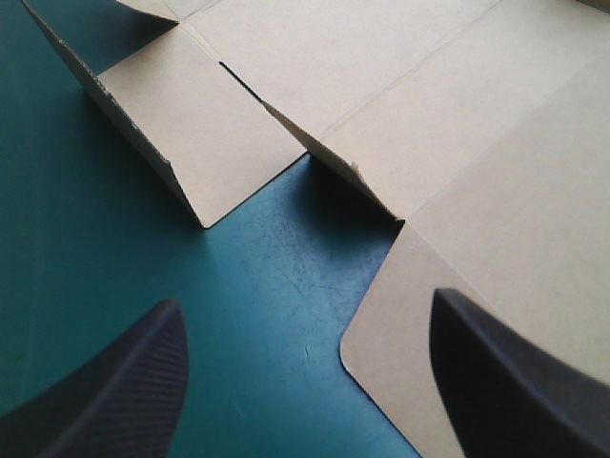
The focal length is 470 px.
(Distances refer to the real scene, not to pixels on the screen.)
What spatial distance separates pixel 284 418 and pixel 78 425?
0.826 feet

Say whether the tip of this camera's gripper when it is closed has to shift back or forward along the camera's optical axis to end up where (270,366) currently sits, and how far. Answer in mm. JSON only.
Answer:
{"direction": "forward", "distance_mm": 191}

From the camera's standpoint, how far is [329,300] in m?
0.328

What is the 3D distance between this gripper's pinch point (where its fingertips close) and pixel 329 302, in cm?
21.1

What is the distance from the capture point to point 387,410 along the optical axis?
29.7 cm

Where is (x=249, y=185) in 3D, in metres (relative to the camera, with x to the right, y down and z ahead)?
(-0.041, -0.016, 0.366)

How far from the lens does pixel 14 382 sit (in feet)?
1.019

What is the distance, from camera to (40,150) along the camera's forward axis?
38.4 cm

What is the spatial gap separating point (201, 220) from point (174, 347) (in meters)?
0.245

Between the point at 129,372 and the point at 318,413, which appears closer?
the point at 129,372

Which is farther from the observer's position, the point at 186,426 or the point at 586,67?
the point at 586,67

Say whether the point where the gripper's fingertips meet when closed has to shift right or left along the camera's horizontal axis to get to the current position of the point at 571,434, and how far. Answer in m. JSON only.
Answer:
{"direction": "right", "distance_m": 0.033}

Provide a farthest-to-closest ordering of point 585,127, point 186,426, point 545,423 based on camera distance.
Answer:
point 585,127 → point 186,426 → point 545,423

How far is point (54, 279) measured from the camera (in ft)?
1.113

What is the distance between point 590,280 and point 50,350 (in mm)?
368

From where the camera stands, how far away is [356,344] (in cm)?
31.3

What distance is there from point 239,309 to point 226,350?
0.092 feet

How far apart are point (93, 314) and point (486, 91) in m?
0.349

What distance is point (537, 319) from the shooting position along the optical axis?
0.318 meters

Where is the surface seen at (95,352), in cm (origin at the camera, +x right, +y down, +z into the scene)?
(-13.7, 9.8, 31.7)

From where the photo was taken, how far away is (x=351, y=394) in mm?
303

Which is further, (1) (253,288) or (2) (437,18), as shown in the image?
(2) (437,18)

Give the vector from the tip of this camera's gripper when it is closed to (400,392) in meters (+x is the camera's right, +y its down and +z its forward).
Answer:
(0.061, 0.087, 0.181)

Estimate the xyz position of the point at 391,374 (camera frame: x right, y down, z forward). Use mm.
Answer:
(58, 109, 305)

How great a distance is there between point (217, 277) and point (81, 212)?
119 mm

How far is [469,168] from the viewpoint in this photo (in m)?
0.366

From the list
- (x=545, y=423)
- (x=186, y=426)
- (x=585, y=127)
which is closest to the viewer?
(x=545, y=423)
